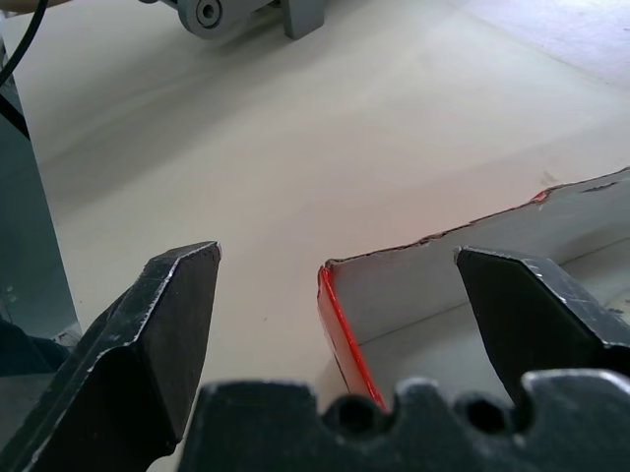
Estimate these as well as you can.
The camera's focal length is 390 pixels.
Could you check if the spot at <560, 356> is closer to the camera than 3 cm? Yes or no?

No

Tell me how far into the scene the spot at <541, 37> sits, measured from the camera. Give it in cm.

Estimated at 30.9 cm.

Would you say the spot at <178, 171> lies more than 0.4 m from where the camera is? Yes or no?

No

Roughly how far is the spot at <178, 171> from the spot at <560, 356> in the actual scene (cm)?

roughly 23.2 cm

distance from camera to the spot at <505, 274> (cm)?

8.0 cm or so.

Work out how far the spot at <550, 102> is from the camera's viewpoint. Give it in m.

That's 0.262 m.

